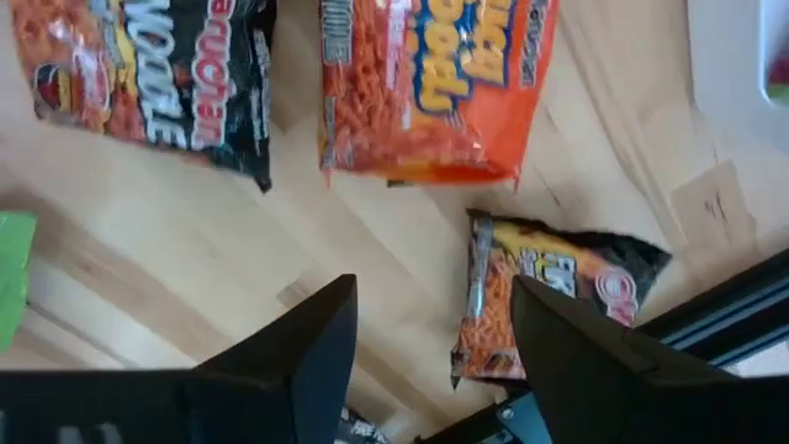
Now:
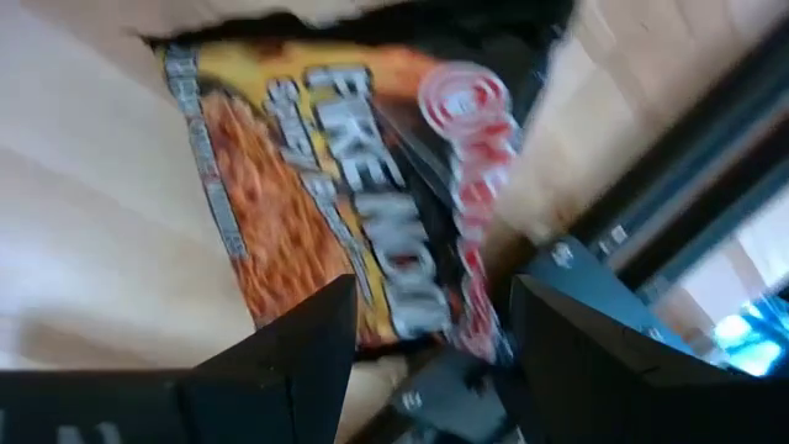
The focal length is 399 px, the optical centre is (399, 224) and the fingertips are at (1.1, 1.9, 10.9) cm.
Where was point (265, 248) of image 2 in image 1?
[491, 319]
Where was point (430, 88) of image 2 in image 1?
[601, 275]
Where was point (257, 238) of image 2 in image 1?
[489, 313]
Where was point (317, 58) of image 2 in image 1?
[549, 244]
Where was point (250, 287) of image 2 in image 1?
[470, 333]
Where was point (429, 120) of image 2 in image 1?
[598, 291]
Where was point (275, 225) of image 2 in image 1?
[502, 311]
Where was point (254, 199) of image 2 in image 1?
[496, 296]
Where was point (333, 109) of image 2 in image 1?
[553, 271]
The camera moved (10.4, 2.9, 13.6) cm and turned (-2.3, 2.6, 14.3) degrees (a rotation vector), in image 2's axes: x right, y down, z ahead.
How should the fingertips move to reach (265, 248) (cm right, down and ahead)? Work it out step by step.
In image 1: (491, 319)
Lens distortion: small
Corrected for the turn = (491, 319) rotated by (2.3, -2.6, -14.3) degrees = (490, 279)
Disparity in x = 490 - 265 = 225 px
Pixels from centre = 490 - 399 = 91 px
Depth = (focal length × move right - pixels from centre × move ahead) / disparity = (399 × 10.4 - 91 × 13.6) / 225 = (4149.6 - 1237.6) / 225 = 2912 / 225 = 12.9 cm
Right of the camera = (x - centre x) × depth / focal length = (265 - 399) × 12.9 / 399 = -4.3 cm
Down from the camera = (y - centre y) × depth / focal length = (248 - 224) × 12.9 / 399 = 0.8 cm
From the fingertips = (right, down, depth) - fingertips = (-4.3, 0.8, 12.9) - (1.1, 1.9, 10.9) = (-5.4, -1.1, 2.0) cm
Between the fingers? no
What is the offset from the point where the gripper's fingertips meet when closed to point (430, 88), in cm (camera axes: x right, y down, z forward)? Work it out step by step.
In image 1: (601, 275)
Lens distortion: small
Corrected for the turn = (601, 275) rotated by (2.3, -2.6, -14.3) degrees = (583, 210)
Disparity in x = 583 - 430 = 153 px
Pixels from centre = 583 - 399 = 184 px
Depth = (focal length × move right - pixels from centre × move ahead) / disparity = (399 × 10.4 - 184 × 13.6) / 153 = (4149.6 - 2502.4) / 153 = 1647.2 / 153 = 10.8 cm
Right of the camera = (x - centre x) × depth / focal length = (430 - 399) × 10.8 / 399 = 0.8 cm
Down from the camera = (y - centre y) × depth / focal length = (88 - 224) × 10.8 / 399 = -3.7 cm
From the fingertips = (right, down, depth) - fingertips = (0.8, -3.7, 10.8) - (1.1, 1.9, 10.9) = (-0.3, -5.6, -0.1) cm
Between the fingers? no
